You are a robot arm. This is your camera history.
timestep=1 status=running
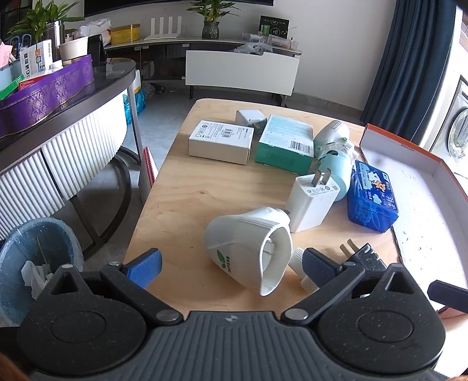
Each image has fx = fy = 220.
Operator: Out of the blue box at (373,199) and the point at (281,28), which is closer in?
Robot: blue box at (373,199)
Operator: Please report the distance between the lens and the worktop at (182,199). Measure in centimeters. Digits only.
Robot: 22.4
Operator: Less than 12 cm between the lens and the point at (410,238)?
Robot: nope
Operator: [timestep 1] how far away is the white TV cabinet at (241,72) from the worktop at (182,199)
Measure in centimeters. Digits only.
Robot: 105.3
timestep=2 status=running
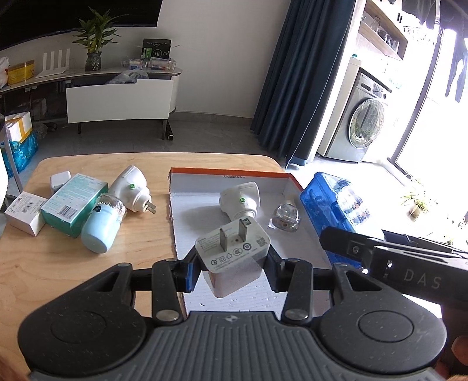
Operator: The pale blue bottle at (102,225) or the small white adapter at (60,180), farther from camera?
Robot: small white adapter
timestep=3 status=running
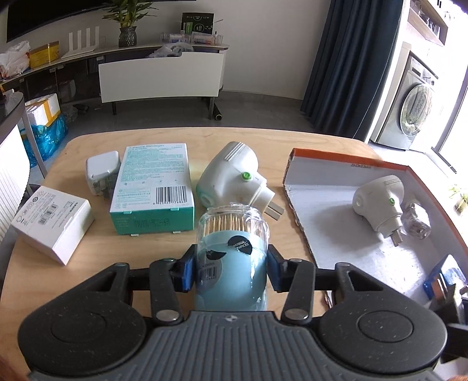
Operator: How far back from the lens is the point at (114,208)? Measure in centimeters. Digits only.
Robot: 15.5
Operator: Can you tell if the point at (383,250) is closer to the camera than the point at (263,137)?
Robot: yep
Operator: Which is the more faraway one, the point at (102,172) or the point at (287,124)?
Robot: point at (287,124)
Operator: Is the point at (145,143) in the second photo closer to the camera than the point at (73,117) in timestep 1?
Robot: nope
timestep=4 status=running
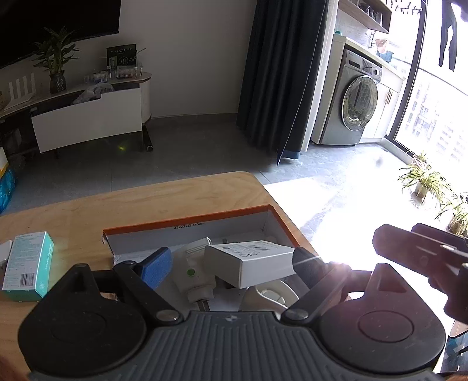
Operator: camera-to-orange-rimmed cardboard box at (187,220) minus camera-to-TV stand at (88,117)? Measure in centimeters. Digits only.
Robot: -56.6
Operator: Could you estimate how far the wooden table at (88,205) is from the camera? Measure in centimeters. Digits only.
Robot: 32.0
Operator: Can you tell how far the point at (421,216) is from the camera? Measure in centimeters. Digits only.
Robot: 111.8
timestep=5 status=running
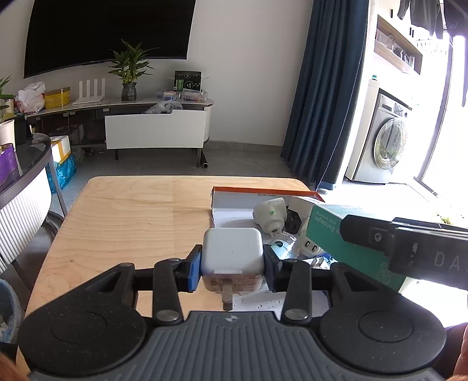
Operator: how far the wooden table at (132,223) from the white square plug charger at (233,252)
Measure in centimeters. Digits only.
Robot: 29.4
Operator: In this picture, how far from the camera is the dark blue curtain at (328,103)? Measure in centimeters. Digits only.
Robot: 119.5
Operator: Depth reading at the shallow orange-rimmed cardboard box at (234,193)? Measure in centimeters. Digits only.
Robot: 42.2
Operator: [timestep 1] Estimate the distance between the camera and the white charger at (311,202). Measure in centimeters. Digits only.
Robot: 17.9
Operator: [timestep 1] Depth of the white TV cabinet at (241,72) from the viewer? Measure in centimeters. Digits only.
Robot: 102.0
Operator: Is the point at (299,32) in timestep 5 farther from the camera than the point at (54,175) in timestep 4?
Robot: yep
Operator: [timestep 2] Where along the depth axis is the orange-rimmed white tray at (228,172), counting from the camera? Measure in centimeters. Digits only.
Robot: 36.9
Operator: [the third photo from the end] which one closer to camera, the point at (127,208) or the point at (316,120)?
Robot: point at (127,208)
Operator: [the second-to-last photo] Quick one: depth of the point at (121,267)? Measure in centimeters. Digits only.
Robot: 9.3
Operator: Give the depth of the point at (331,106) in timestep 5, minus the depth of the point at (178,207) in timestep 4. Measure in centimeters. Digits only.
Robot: 84.1
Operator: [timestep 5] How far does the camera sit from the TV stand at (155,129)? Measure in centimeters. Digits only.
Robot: 114.8
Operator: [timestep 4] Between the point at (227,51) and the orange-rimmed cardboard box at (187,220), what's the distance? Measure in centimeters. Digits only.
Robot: 147.8
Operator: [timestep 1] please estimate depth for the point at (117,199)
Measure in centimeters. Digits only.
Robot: 69.9
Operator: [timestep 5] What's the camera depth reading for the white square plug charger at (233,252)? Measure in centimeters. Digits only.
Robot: 13.3
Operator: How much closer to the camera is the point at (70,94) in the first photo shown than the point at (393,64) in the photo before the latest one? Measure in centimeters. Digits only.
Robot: 133.3
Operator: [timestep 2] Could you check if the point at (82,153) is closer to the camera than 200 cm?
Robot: yep
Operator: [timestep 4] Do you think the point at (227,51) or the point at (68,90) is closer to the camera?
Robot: point at (68,90)
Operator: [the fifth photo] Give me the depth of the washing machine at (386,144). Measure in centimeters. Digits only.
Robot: 149.2
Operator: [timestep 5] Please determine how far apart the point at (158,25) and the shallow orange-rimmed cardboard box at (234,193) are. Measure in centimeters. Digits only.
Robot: 145.3
